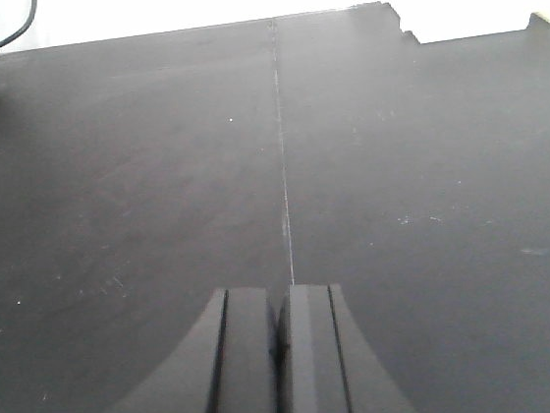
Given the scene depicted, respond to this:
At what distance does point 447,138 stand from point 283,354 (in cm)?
35.8

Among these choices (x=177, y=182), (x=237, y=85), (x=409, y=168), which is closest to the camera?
(x=409, y=168)

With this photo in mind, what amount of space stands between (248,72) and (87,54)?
0.28 metres

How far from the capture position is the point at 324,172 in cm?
39.2

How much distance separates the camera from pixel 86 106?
0.57 m

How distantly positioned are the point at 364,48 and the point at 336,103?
0.510ft

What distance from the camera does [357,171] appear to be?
0.39m

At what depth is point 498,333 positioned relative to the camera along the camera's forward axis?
0.831 feet

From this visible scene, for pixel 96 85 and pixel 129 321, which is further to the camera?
pixel 96 85

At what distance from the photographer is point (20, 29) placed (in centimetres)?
76.9

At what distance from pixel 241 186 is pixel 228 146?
0.232 feet

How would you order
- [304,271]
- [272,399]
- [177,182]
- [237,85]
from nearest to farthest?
[272,399] < [304,271] < [177,182] < [237,85]

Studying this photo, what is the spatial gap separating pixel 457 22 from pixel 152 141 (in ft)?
1.26

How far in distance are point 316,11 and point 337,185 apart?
0.48 m

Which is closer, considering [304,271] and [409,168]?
[304,271]

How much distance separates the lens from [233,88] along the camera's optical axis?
55.6cm

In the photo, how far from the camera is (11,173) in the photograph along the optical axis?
457mm

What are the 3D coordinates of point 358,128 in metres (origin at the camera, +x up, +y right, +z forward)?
(0.072, 0.077, 0.442)

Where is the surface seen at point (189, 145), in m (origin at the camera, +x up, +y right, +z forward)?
(0.058, -0.082, 0.460)

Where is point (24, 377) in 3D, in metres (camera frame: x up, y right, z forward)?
(-0.093, -0.137, 0.268)

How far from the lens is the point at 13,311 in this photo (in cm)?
31.0

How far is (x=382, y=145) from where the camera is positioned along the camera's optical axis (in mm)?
414

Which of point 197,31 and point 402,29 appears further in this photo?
point 197,31
